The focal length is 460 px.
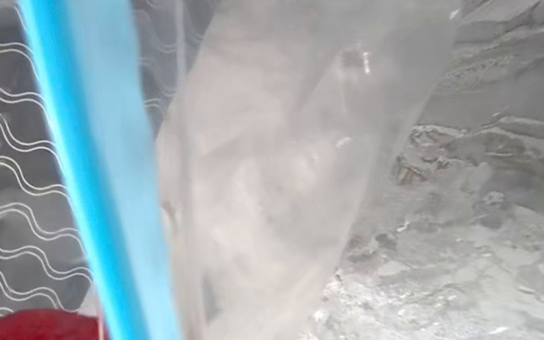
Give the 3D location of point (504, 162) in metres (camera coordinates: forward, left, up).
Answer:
(0.301, -0.121, 0.003)

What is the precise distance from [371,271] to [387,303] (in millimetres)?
22

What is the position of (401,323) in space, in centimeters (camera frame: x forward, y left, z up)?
(29.4, -6.9, -8.4)

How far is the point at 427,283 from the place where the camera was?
0.295 m

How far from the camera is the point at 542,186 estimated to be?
0.284m

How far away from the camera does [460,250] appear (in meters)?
0.293

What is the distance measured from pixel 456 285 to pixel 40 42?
0.905 ft

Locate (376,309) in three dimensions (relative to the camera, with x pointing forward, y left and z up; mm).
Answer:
(306, -58, -80)

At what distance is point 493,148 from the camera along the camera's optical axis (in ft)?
1.014

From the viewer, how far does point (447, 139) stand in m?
0.328

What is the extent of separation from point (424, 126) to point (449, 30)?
0.231 ft

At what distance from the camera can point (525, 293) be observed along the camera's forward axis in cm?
26.7

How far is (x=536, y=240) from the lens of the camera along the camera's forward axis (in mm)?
275

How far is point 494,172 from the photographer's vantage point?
302mm

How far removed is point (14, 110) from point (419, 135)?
0.430m

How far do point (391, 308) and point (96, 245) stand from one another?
0.267m

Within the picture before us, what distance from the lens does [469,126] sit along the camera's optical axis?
0.323m

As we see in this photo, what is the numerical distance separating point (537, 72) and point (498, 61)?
0.023 meters
